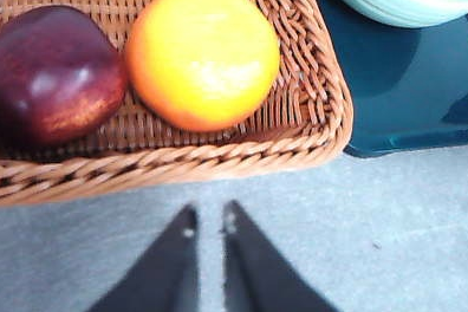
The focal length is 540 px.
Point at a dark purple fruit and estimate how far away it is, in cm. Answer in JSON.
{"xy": [45, 78], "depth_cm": 21.8}
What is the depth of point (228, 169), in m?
0.23
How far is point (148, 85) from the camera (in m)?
0.25
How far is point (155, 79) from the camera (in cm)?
24.7
